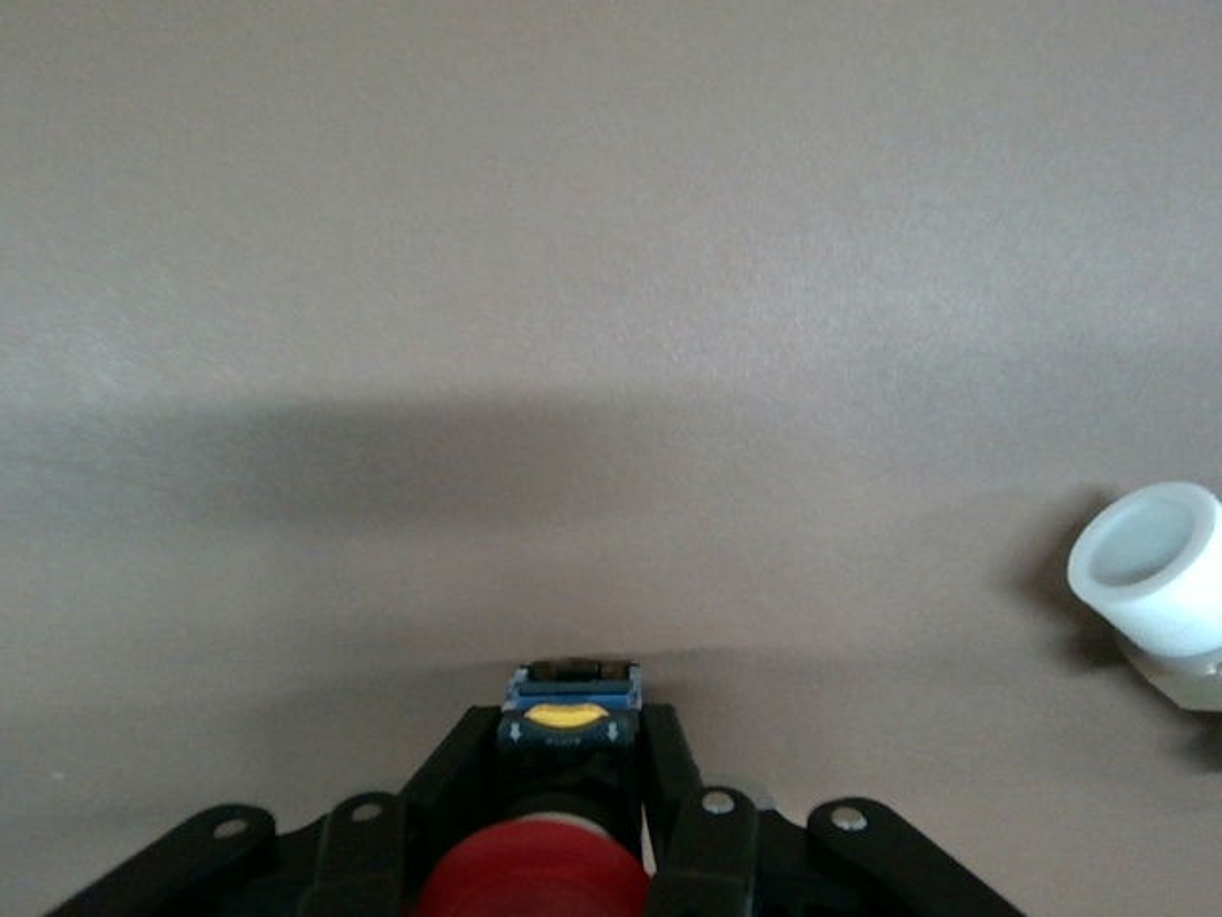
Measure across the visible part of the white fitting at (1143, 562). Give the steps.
Actual size ≈ 4.2 cm
Opposite edges: (1143, 488), (1143, 677)
Size in pixels = 677 - 488 = 189 px
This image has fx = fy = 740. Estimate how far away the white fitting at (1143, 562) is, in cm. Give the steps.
Distance from the camera = focal length · actual size / size in pixels = 740 · 4.2 / 189 = 16.4 cm
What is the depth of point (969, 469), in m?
0.179
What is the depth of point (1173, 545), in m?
0.154
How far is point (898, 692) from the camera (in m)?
0.185
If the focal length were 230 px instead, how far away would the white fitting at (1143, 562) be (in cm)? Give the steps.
Distance from the camera = focal length · actual size / size in pixels = 230 · 4.2 / 189 = 5.1 cm
